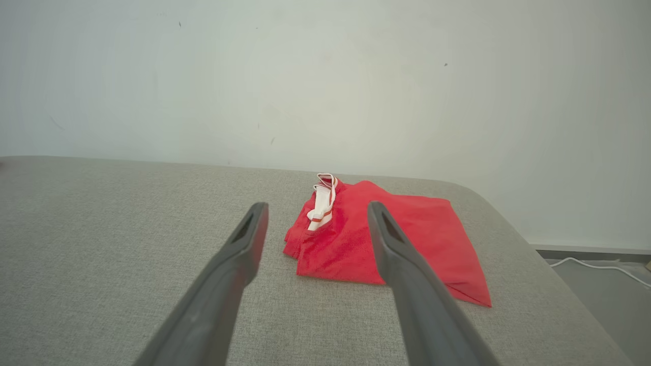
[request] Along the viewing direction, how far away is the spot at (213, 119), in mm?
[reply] 607 mm.
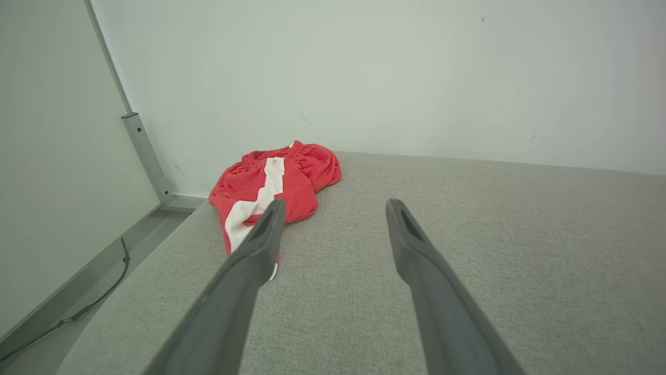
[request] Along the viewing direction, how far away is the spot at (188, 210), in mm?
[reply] 826 mm.
